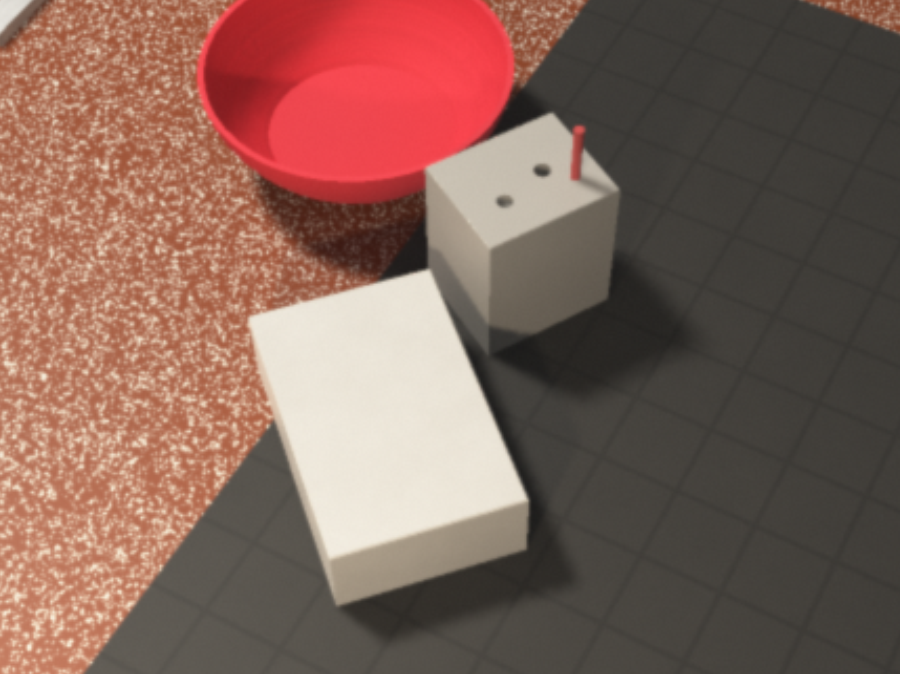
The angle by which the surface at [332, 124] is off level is 0°.
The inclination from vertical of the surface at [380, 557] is 0°.
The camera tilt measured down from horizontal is 52°.
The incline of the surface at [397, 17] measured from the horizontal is 55°.
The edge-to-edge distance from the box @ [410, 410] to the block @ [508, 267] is 1.4 centimetres.
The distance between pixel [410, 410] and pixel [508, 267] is 8.2 centimetres.
